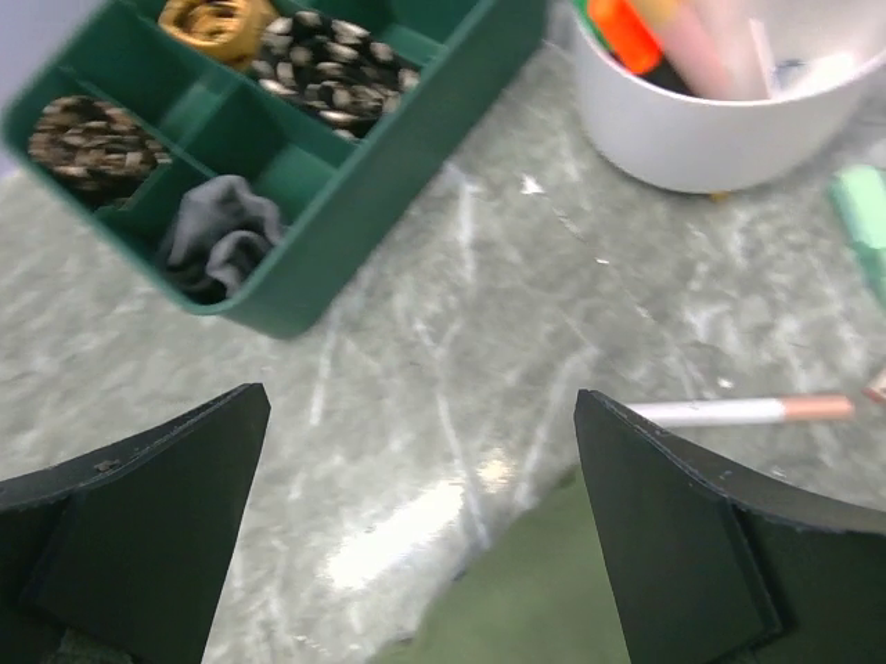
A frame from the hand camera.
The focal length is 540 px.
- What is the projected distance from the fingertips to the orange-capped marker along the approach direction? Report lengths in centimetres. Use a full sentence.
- The forward offset of the orange-capped marker from the gripper's fingertips along the tool axis is 15.8cm.
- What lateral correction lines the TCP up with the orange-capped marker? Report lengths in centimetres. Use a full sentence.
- Laterally, the orange-capped marker lies away from the gripper tips by 8.4cm to the right.
